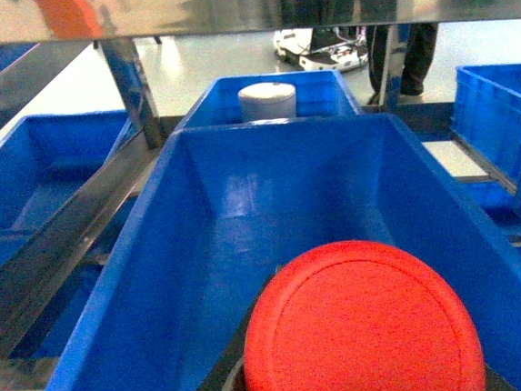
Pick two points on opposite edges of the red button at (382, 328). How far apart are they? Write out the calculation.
Real size ≈ 4.0 cm
Opposite edges: (247, 328), (475, 328)
Size in pixels = 475 - 247 = 228 px
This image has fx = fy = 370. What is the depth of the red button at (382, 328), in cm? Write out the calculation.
Depth = focal length × real size / size in pixels = 370 × 4.0 / 228 = 6.5 cm
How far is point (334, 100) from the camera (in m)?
0.976
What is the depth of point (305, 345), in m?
0.060
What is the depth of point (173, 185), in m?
0.495
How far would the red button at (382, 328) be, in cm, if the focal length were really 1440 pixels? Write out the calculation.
Depth = focal length × real size / size in pixels = 1440 × 4.0 / 228 = 25.3 cm
